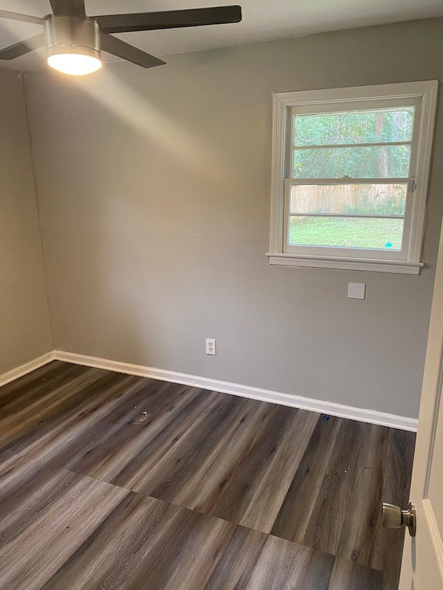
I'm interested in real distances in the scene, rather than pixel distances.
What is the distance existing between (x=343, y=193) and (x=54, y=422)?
2455 mm

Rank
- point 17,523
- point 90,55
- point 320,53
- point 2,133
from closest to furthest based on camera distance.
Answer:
point 90,55 → point 17,523 → point 320,53 → point 2,133

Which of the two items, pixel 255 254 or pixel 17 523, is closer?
pixel 17 523

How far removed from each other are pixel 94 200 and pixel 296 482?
249cm

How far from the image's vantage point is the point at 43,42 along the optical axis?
1735 mm

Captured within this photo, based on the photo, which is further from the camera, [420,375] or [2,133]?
[2,133]

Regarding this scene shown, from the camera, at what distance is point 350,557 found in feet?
5.79

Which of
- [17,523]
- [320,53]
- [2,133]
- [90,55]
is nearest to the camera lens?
[90,55]

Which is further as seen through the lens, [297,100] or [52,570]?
[297,100]

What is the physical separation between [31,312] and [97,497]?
6.44 ft

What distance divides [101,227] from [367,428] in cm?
248

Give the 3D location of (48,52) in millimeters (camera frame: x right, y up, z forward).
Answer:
(-684, 959, 1605)

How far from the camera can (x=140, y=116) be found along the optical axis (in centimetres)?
292

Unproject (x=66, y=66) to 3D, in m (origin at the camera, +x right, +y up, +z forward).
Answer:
(-0.64, 0.95, 1.68)

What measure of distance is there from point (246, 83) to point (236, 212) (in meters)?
0.81

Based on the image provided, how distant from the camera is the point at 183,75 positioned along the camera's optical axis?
2.73 metres

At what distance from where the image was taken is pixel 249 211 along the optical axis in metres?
2.76

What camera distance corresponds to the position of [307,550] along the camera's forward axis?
1.80m

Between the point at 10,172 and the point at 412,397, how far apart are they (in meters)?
3.37

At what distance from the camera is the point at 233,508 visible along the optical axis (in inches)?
80.4

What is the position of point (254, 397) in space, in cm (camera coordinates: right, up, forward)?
(25, -78, 307)

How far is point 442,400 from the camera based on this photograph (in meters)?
0.79

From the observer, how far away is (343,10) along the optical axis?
206 cm
